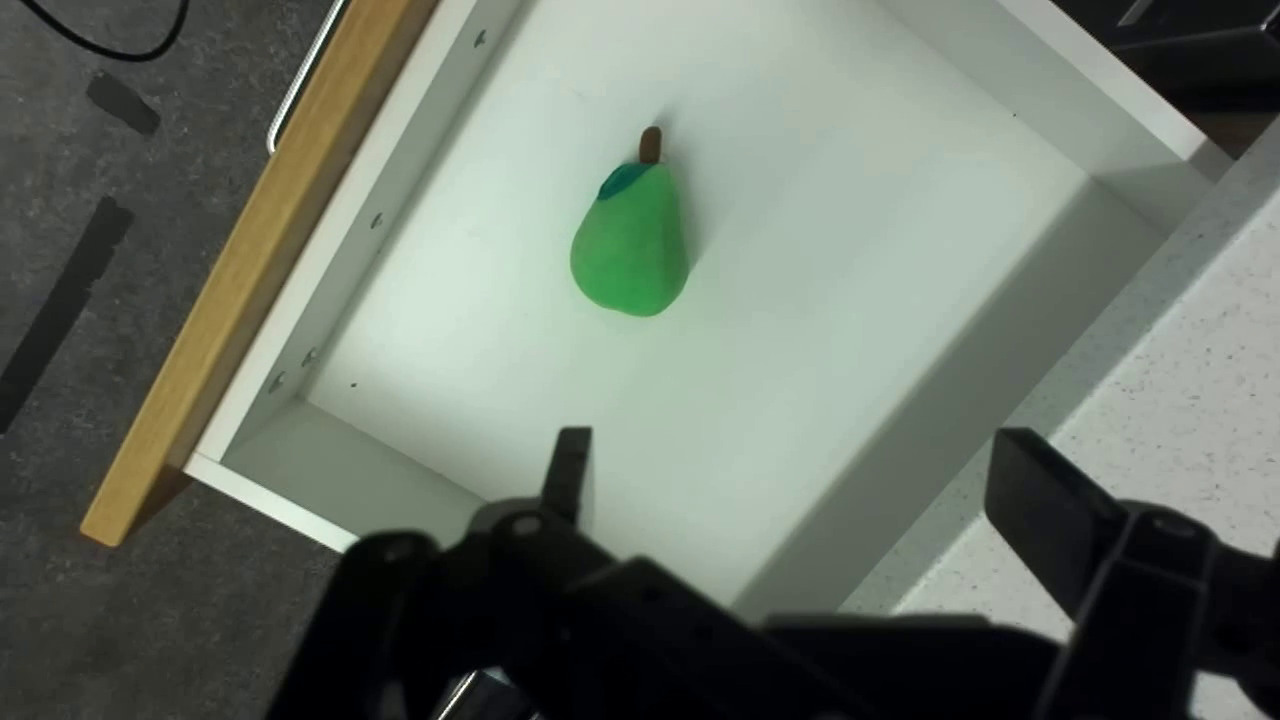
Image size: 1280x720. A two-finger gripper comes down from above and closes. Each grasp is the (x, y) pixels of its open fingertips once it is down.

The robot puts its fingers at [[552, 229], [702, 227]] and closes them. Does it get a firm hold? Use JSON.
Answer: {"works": true}

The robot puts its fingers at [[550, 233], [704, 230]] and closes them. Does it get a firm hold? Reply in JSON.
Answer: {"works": true}

